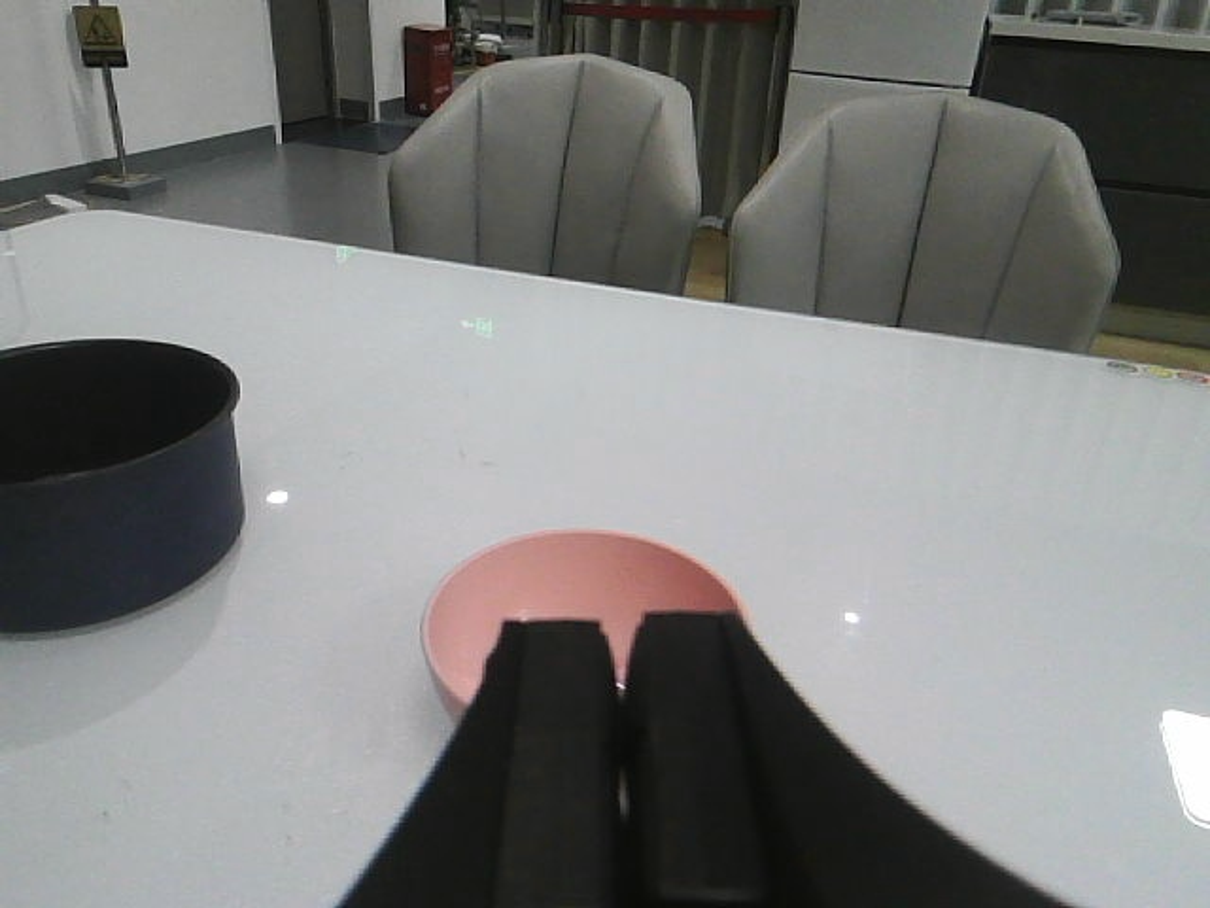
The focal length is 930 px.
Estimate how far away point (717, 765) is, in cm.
8.3
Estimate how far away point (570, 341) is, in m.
0.826
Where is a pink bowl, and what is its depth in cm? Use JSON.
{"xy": [598, 576], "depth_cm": 44.5}
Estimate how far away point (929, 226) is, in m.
1.268
